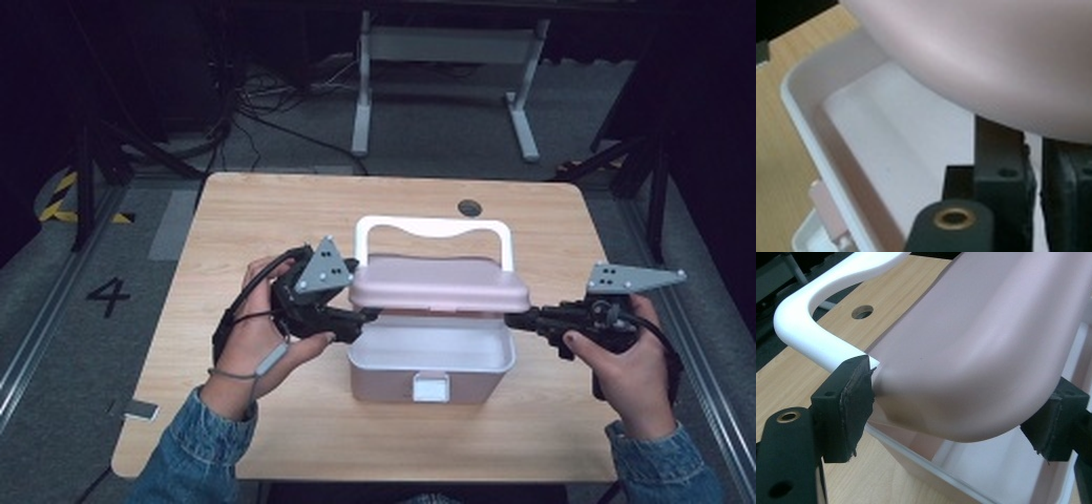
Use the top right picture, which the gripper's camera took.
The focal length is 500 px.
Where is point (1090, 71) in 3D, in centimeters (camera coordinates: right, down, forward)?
(2.5, -0.8, 7.0)

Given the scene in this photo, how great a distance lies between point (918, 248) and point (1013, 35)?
0.105ft

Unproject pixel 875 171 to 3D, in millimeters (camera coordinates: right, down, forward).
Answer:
(-22, 21, 240)

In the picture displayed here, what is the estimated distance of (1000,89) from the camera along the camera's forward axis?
7.3 cm

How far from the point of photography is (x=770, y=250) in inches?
14.59

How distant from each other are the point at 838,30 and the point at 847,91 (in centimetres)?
29.1

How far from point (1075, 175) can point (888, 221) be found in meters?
0.149

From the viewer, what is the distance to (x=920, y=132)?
24.9 centimetres

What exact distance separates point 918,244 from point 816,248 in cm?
30.7

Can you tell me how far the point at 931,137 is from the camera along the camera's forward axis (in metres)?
0.244

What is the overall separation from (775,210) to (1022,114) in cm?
35.5

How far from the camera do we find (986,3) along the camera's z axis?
0.231ft

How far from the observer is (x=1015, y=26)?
6.9cm

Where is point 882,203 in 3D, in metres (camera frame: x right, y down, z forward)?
(-0.017, 0.034, 0.224)

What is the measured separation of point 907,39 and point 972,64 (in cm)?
1.5

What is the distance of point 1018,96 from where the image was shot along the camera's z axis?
0.073 meters

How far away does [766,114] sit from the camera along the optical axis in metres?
0.494

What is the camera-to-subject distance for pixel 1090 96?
0.072 m
